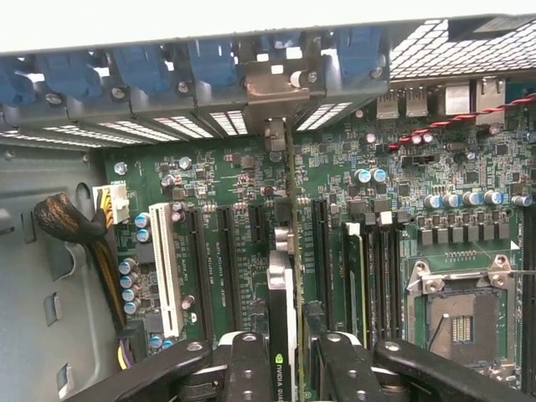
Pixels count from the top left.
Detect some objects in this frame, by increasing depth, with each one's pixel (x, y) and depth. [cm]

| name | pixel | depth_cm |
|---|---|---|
| black cable bundle | [55, 215] | 14.9 |
| red twisted wire | [394, 146] | 19.9 |
| green motherboard | [415, 244] | 22.5 |

